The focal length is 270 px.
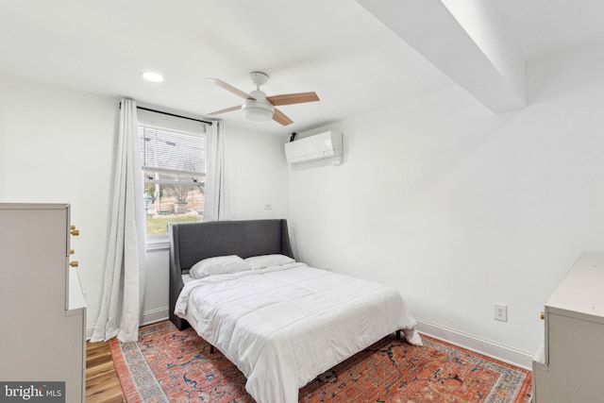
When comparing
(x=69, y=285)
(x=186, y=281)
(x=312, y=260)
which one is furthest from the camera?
(x=312, y=260)

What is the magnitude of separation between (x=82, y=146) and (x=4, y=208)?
2014 mm

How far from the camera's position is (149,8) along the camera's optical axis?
5.16 feet

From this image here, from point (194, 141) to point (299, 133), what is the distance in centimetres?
150

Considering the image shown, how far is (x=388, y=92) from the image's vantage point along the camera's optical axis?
272 cm

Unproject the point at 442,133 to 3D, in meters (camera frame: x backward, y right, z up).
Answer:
(-2.63, 1.35, 0.66)

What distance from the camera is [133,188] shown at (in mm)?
2861

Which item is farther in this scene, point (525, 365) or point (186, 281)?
point (186, 281)

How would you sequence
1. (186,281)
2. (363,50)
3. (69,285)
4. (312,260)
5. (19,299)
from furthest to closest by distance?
1. (312,260)
2. (186,281)
3. (363,50)
4. (69,285)
5. (19,299)

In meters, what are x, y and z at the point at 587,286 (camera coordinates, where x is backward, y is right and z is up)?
(-1.12, 1.18, -0.35)

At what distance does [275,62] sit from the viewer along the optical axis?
215 centimetres

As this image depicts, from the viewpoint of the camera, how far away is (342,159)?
11.6 feet

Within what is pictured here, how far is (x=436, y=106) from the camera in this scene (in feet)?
8.75

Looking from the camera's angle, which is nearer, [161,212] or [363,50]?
[363,50]

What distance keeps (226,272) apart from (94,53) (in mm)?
2271

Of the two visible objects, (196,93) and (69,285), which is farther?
(196,93)

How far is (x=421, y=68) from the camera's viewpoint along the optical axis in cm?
224

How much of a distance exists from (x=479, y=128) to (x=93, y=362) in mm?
3855

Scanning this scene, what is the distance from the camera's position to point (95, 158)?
2773mm

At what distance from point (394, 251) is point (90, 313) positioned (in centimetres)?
318

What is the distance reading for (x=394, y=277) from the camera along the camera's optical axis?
3.00 metres

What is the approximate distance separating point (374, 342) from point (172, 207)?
270 cm

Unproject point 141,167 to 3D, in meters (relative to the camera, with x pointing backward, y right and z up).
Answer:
(-2.97, -1.75, 0.37)
